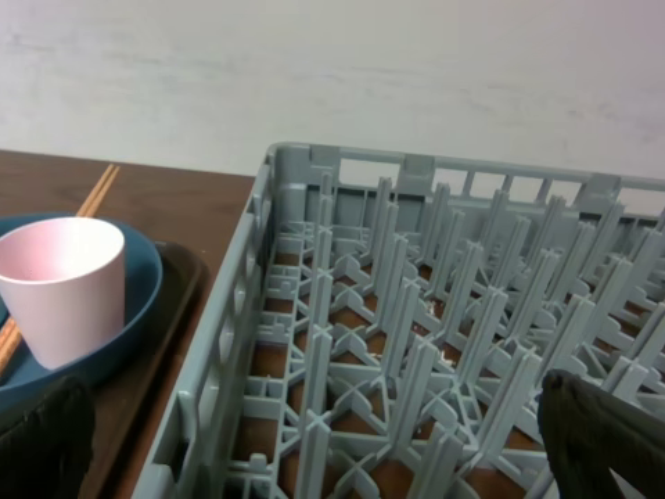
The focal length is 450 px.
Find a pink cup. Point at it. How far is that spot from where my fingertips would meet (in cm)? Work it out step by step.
Where the fingertips would meet: pixel (305, 412), depth ≈ 9.5 cm
Pink cup: pixel (56, 262), depth ≈ 30.6 cm
Forward = object depth - fingertip depth = 30.6 - 9.5 = 21.1 cm
Right of the fingertips ≈ -17.1 cm
Down from the fingertips ≈ -2.4 cm
Total distance = √(forward² + right² + down²) = √(21.1² + (-17.1)² + (-2.4)²) = 27.3 cm
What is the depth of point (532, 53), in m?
0.520
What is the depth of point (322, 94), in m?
0.562
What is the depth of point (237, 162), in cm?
61.6
